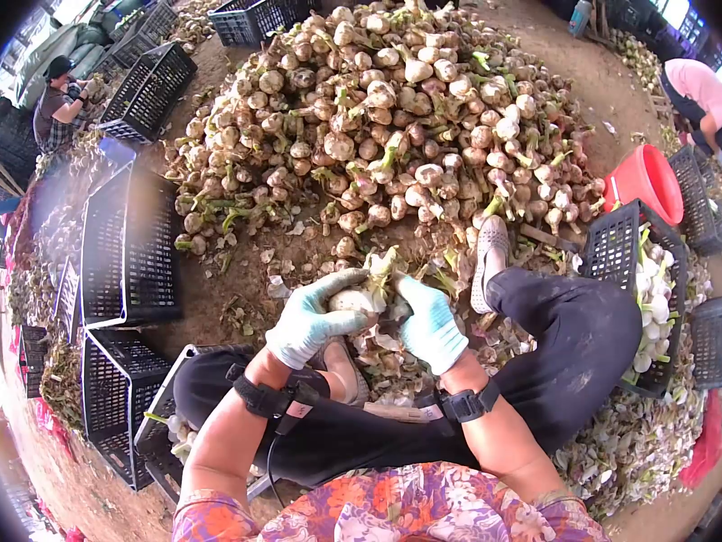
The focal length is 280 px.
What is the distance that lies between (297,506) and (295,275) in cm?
53.0

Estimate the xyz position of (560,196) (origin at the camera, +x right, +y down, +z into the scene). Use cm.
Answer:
(50.9, -19.4, 55.9)

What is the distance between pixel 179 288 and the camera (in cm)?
68.3

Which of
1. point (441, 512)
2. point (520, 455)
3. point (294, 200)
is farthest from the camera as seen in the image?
point (294, 200)

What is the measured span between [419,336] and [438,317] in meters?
0.030

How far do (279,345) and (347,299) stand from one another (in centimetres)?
8.7

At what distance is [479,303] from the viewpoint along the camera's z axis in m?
0.576

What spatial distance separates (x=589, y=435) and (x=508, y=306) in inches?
18.86

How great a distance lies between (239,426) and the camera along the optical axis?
24.3 centimetres

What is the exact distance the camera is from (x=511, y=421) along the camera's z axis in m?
0.241

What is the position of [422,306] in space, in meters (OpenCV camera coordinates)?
(0.065, 0.037, 0.287)

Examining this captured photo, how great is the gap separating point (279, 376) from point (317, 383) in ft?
0.679

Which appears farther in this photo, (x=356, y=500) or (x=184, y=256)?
(x=184, y=256)

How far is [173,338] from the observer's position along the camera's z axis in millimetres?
662

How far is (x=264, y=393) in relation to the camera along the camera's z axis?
0.865ft

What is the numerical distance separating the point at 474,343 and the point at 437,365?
39.8 centimetres

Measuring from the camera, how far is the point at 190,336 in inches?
26.32

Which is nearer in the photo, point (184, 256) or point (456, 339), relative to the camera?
point (456, 339)

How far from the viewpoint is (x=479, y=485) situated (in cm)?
20.5

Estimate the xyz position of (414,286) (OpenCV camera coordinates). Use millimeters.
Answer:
(58, 17, 296)

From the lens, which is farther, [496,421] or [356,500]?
[496,421]

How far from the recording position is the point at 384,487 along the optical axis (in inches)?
8.74

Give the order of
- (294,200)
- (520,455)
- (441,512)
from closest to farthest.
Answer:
(441,512), (520,455), (294,200)
